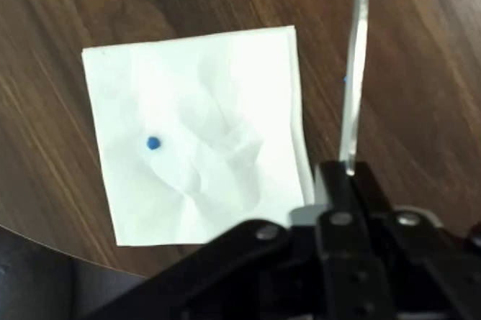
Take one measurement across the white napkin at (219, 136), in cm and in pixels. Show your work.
Real span ≈ 12.0 cm
Edges: (99, 150), (302, 128)
Apparent span = √((302 - 99)² + (150 - 128)²) = 204 px
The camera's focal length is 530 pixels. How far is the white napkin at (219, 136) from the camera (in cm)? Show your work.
Distance = focal length · real span / apparent span = 530 · 12.0 / 204 = 31.2 cm
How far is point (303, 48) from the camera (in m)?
0.28
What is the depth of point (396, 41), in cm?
27.2
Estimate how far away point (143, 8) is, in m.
0.29
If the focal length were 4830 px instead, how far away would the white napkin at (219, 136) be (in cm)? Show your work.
Distance = focal length · real span / apparent span = 4830 · 12.0 / 204 = 284.1 cm
